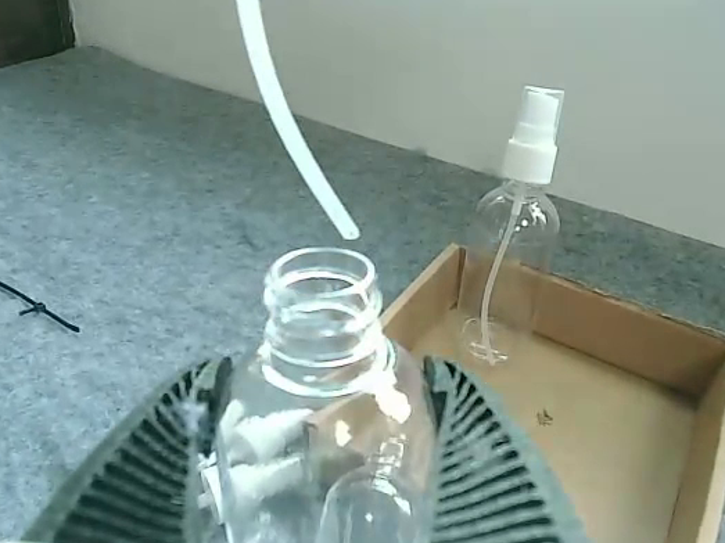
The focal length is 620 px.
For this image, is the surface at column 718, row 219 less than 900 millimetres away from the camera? Yes.
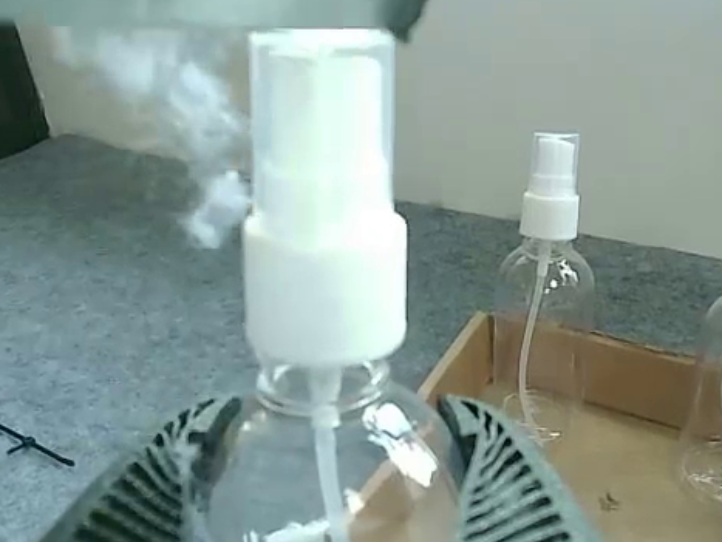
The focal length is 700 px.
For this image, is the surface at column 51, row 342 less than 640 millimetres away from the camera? Yes.
